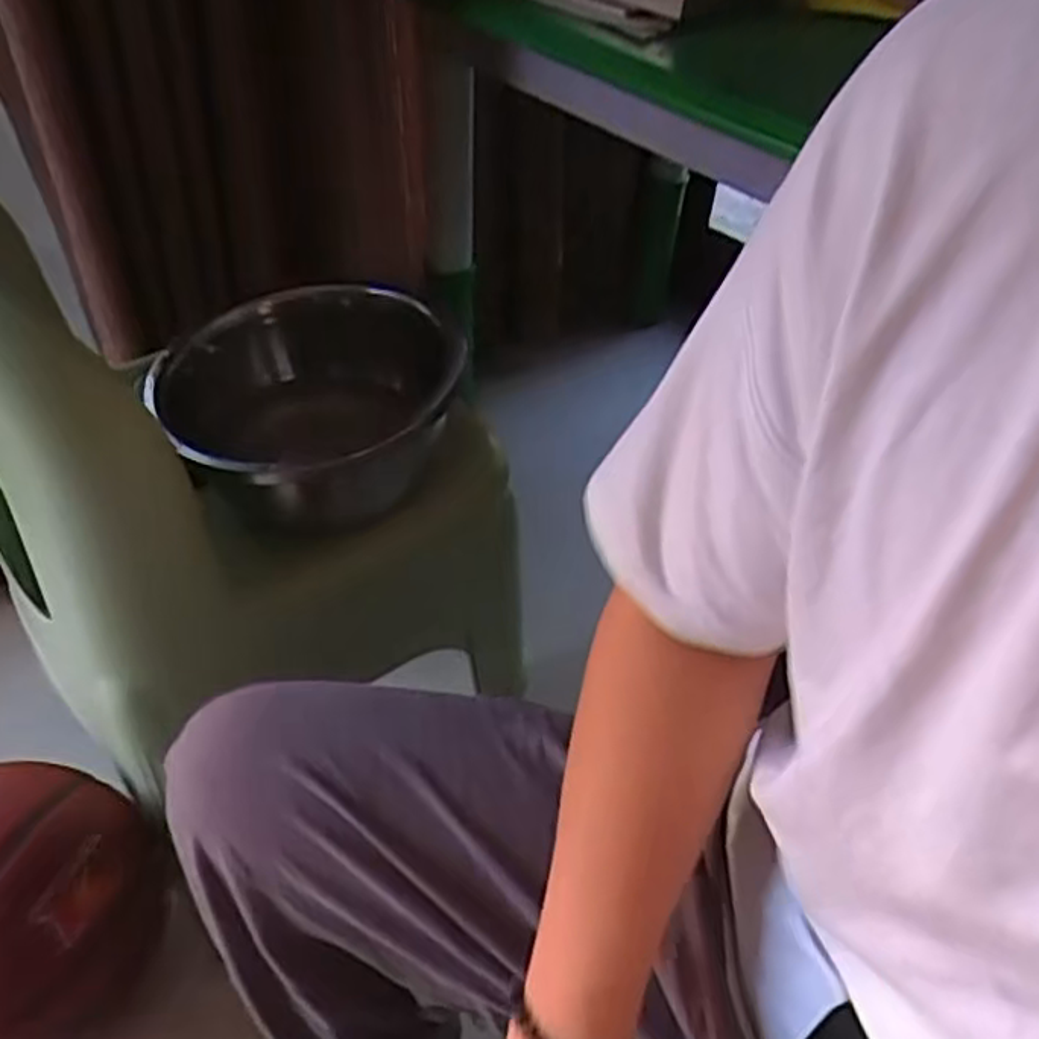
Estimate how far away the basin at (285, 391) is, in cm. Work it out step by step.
Edges: (142, 389), (456, 389)
Real span ≈ 25.4 cm
Apparent span = 456 - 142 = 314 px
Focal length ≈ 920 px
Distance from the camera = focal length · real span / apparent span = 920 · 25.4 / 314 = 74.4 cm
